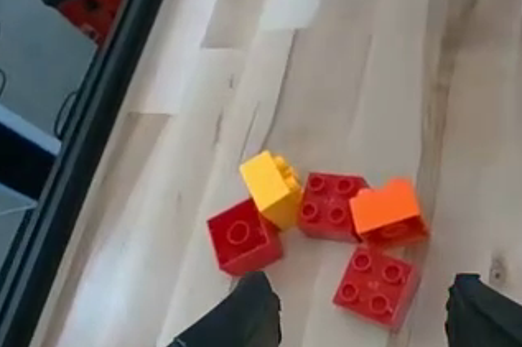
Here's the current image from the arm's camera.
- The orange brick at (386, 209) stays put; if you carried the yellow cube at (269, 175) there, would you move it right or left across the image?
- Right.
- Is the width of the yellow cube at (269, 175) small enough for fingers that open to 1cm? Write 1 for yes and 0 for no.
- 0
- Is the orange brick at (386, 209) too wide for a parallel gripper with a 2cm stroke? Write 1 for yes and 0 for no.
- 1
